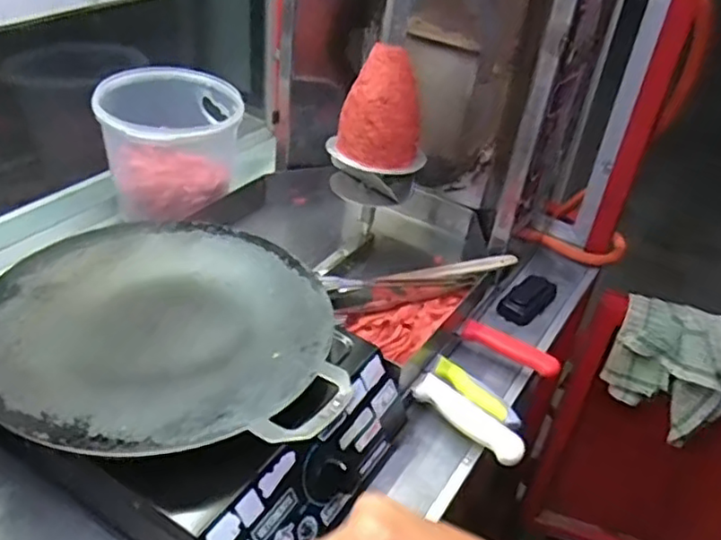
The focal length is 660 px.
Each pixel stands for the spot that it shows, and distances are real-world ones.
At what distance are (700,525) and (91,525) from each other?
1.126 m

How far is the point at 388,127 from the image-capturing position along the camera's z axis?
837 mm

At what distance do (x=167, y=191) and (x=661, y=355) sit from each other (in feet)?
2.626

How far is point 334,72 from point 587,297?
0.561 meters

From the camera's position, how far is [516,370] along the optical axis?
0.853 metres

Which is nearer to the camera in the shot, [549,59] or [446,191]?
[549,59]

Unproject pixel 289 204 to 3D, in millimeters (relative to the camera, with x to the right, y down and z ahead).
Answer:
(-117, -108, 1088)

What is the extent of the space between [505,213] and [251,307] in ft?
1.274

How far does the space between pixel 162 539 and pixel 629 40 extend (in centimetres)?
80.8

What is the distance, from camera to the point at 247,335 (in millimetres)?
653

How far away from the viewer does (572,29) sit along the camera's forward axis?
2.427ft

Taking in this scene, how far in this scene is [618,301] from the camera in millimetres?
1104

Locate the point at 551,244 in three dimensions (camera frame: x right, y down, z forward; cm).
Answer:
(31.5, -4.3, 108.6)

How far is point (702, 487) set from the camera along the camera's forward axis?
1.217 m

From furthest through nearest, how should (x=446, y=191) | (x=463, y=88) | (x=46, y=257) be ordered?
1. (x=446, y=191)
2. (x=463, y=88)
3. (x=46, y=257)

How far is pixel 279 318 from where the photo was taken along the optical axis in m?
0.674

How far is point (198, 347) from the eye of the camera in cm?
63.5

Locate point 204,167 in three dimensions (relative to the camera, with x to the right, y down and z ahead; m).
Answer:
(-0.240, -0.158, 1.014)

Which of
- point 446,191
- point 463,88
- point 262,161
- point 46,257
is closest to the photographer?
point 46,257

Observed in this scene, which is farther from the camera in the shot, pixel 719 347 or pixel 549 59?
pixel 719 347

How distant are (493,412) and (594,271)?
1.405 feet

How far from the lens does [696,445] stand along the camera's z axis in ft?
3.877
